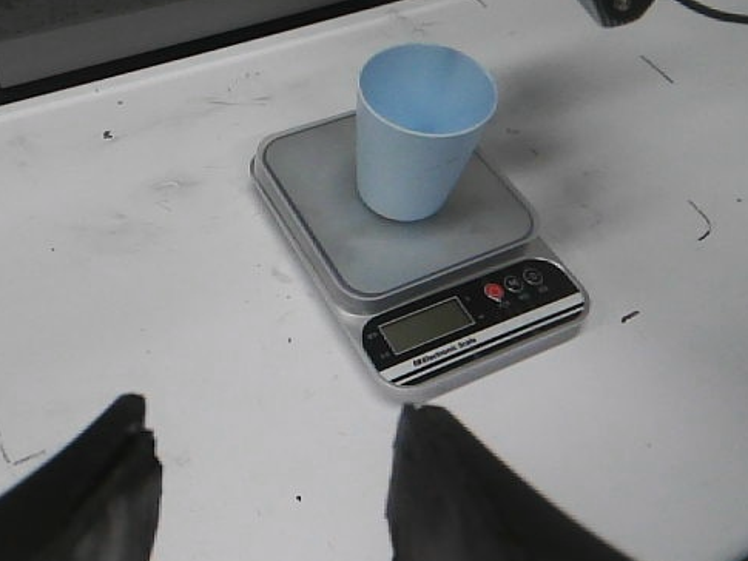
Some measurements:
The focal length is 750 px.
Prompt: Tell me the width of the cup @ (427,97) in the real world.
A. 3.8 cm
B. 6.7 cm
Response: B

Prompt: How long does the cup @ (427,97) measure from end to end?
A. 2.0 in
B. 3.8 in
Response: B

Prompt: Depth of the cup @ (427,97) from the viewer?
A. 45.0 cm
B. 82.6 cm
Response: A

